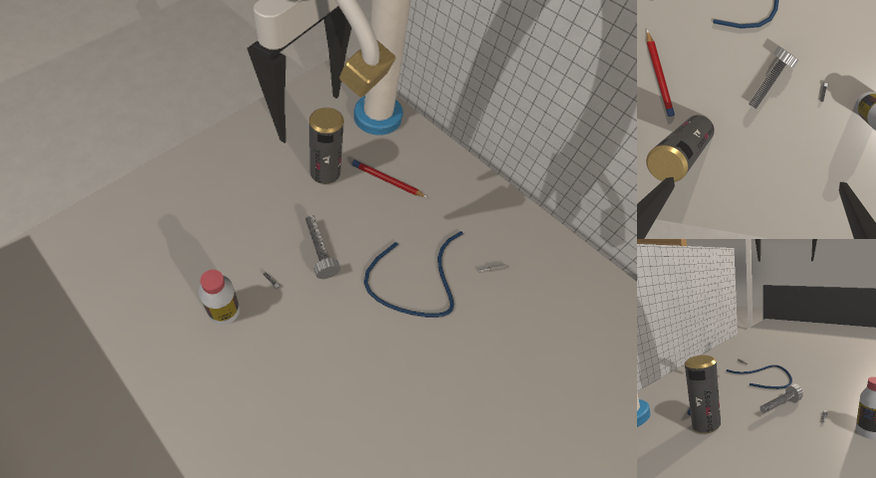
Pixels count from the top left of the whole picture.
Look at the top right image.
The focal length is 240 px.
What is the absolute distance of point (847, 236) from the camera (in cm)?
47.8

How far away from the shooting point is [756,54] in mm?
380

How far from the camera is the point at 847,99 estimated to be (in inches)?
15.28

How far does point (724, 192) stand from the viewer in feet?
1.542

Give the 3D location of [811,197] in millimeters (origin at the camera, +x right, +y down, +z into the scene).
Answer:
(108, 152, 455)

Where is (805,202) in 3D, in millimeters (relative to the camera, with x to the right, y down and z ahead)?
(98, 163, 460)

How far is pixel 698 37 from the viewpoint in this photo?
381 millimetres

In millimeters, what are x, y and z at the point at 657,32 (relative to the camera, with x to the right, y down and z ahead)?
(-156, -138, 385)

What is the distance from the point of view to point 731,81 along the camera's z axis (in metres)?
0.398

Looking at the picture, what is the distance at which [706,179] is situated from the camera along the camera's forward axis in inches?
18.29

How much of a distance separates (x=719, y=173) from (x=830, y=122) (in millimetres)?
228

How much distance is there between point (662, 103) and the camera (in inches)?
16.64

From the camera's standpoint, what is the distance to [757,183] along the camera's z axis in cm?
45.7
